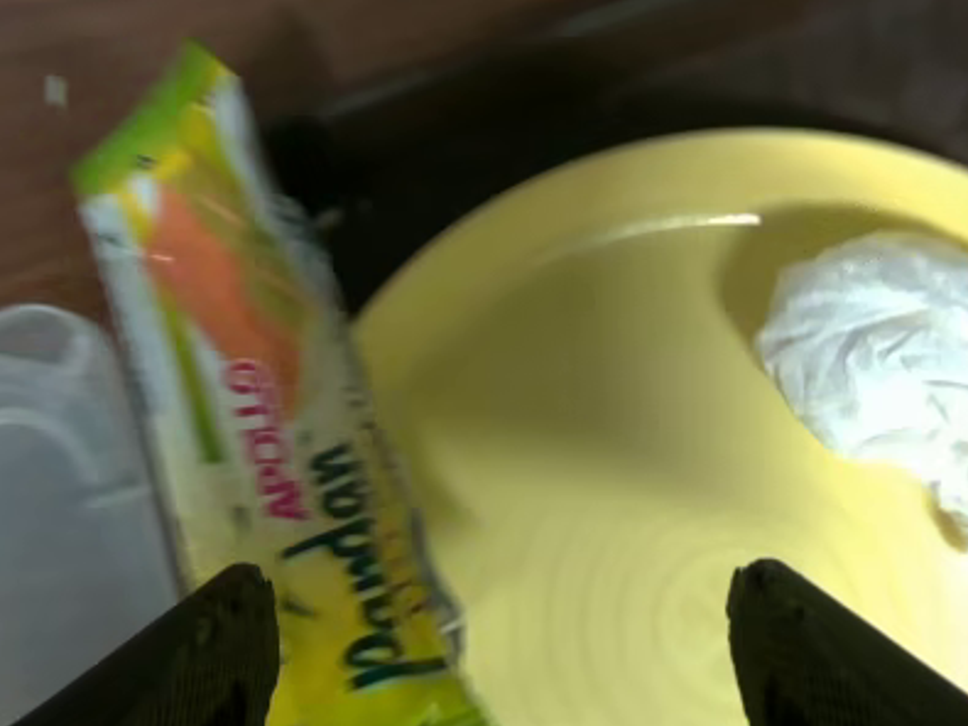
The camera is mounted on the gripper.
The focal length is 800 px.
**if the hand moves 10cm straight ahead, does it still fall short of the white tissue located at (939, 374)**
No.

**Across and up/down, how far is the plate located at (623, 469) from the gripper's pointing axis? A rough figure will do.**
Right by 3cm; down by 3cm.

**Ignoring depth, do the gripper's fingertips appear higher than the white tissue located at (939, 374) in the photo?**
No.

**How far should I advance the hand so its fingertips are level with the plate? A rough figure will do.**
~6cm.

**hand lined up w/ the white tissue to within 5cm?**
No.

